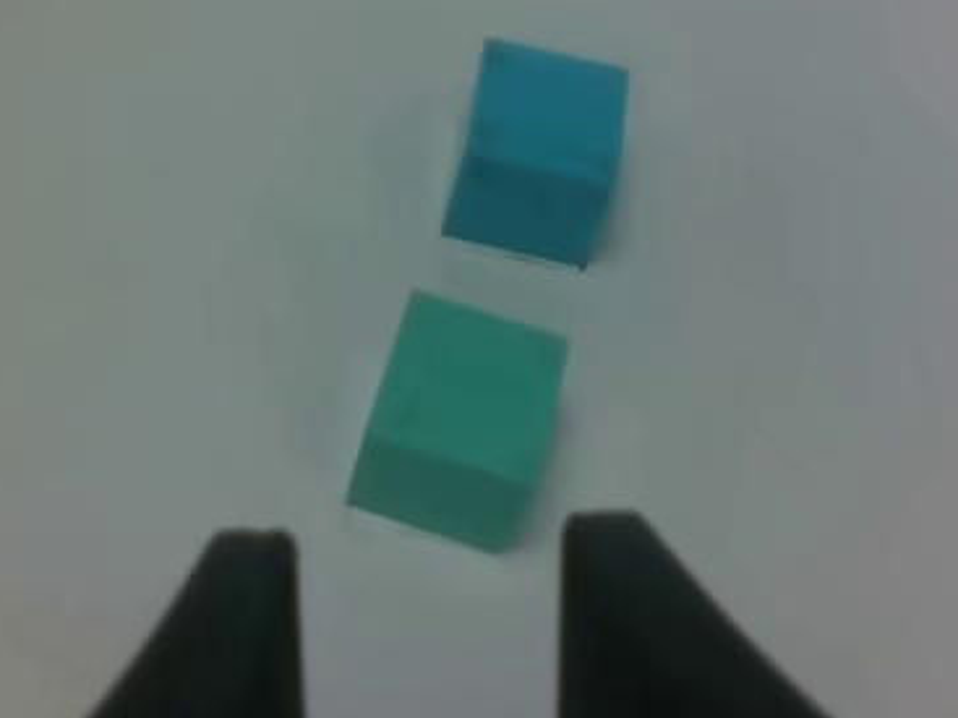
Q: What 3D move in camera directions (left/right, up/down, forward/back) takes the blue cube @ (546, 134) to the position of the teal cube @ (458, 434)? I need it in millimeters. A rough figure will do. Positive means left and up and forward. Format: JSON
A: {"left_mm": 27, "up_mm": -70, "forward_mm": -54}
Q: is the teal cube @ (458, 434) more than 60 mm across
Format: JSON
A: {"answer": false}
Q: Is the blue cube @ (546, 134) narrow enough to fit in the gripper, which opens to 80 mm? Format: JSON
A: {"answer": true}
